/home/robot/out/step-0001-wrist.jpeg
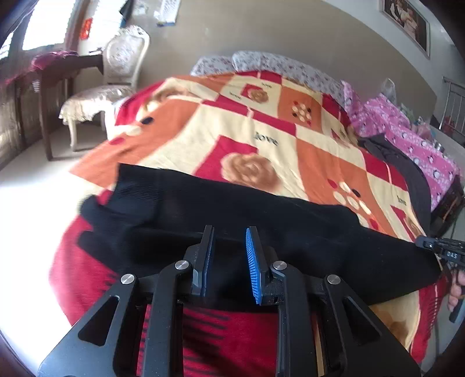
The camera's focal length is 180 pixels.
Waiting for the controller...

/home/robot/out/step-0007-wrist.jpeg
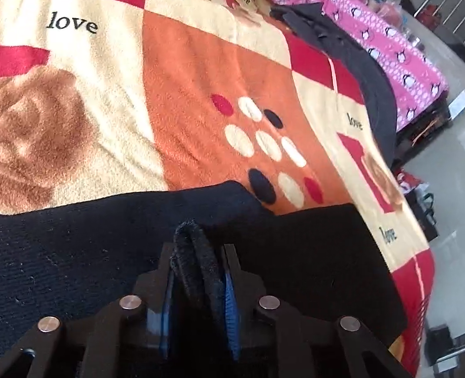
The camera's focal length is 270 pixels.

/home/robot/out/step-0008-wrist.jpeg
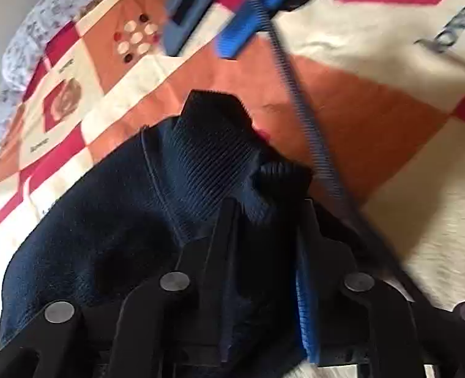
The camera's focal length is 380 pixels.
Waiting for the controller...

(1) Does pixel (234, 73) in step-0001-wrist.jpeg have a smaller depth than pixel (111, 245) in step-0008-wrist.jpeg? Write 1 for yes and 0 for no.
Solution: 0
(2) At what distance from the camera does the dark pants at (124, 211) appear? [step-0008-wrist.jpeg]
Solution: 156 mm
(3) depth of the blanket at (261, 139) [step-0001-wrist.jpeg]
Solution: 385 mm
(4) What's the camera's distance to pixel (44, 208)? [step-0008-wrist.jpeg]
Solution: 438 mm
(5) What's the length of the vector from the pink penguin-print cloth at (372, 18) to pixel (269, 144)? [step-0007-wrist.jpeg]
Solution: 1047 mm
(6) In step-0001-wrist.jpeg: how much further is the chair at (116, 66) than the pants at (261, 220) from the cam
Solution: 824 mm
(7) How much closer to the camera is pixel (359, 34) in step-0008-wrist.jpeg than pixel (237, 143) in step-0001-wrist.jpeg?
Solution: 103 mm
